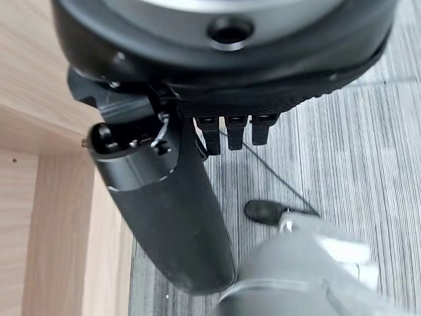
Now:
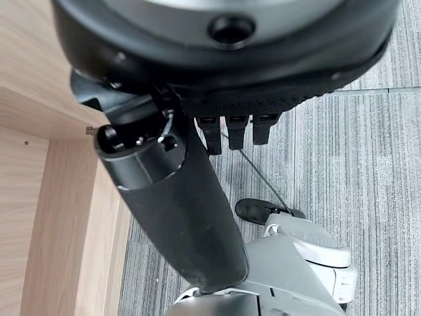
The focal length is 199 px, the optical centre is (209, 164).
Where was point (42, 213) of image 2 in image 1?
[36, 235]
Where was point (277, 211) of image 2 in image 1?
[289, 210]
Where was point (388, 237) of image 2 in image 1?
[400, 231]
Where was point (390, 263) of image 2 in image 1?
[404, 256]
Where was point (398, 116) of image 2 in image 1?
[397, 107]
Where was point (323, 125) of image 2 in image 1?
[326, 121]
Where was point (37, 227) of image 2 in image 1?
[31, 251]
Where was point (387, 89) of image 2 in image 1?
[384, 82]
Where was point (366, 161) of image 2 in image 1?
[371, 155]
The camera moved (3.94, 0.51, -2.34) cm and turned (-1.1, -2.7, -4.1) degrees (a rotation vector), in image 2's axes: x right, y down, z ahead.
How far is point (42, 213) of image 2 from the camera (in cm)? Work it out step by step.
Match in image 1: (36, 235)
Lens distortion: small
Corrected for the turn = (36, 235) rotated by (1.1, 2.7, 4.1) degrees = (49, 216)
Parallax in x = 49 - 42 = 7 px, too small to triangulate
Depth by eye ≈ 66.7 cm
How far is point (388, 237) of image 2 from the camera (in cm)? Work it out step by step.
Match in image 1: (400, 231)
Lens distortion: small
Corrected for the turn = (400, 231) rotated by (1.1, 2.7, 4.1) degrees = (412, 244)
Parallax in x = 412 - 388 = 24 px
Pixels from centre = 412 - 209 = 203 px
Depth = (focal length · move right - pixels from centre · move ahead) / parallax = (199 · 3.94 - 203 · (-2.34)) / 24 = (784.06 - (-475.02)) / 24 = 1259.08 / 24 = 52.5 cm
